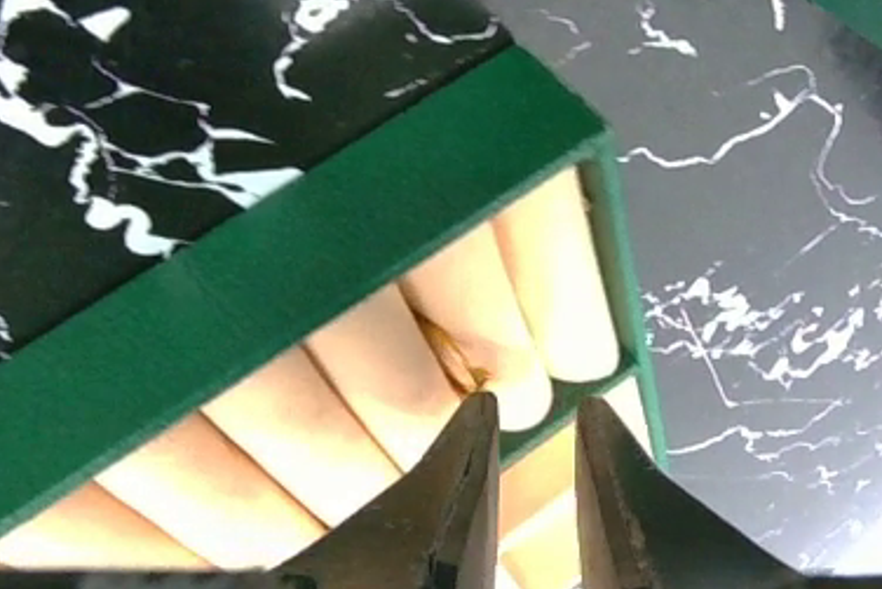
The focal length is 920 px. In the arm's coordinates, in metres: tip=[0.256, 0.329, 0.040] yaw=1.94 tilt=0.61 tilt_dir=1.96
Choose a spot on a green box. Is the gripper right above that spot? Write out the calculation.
Green box: pixel (5, 444)
Where the gripper would land: (496, 360)
Error right in the picture ≈ -0.067 m
Error up in the picture ≈ 0.026 m (measured parallel to the ground, though from here the point appears below the landing spot)
Picture right, in the arm's axes = (cos(yaw), sin(yaw)) = (cos(1.94), sin(1.94)) = (-0.361, 0.933)
Picture up, in the arm's axes = (-sin(yaw), cos(yaw)) = (-0.933, -0.361)
Move = error right * picture right + error up * picture up = -0.067 * (-0.361, 0.933) + 0.026 * (-0.933, -0.361) = (0.000, -0.072) m
New position = tip + move = (0.256, 0.329) + (0.000, -0.072) = (0.256, 0.257) m
Distance to move = sqrt(0.000^2 + (-0.072)^2) = 0.072 m
Lined up (within 0.02 m)? 0.072 >= 0.02, so no
